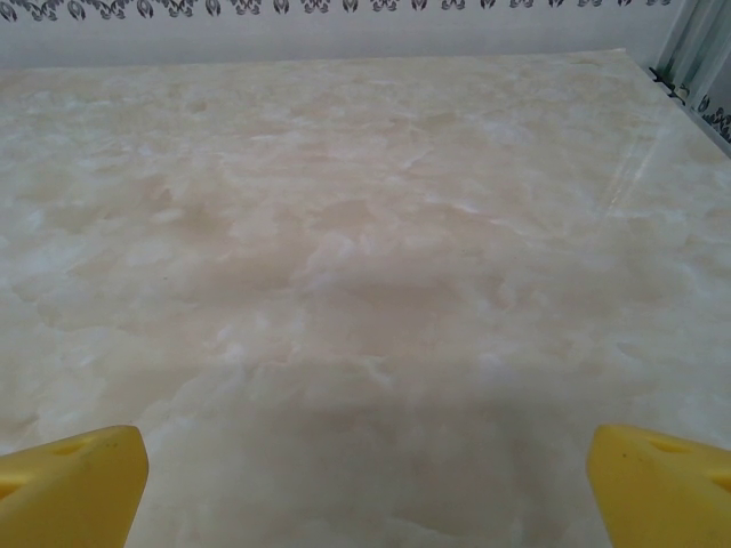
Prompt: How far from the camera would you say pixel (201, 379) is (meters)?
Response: Approx. 0.192 m

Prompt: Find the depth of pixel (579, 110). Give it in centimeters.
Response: Approx. 34.0 cm

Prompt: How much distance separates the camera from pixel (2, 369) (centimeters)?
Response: Approx. 19.7 cm

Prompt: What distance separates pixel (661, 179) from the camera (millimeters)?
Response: Approx. 280 mm

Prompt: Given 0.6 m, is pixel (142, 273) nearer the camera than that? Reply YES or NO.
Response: YES

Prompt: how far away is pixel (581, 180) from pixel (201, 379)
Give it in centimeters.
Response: Approx. 24.7 cm

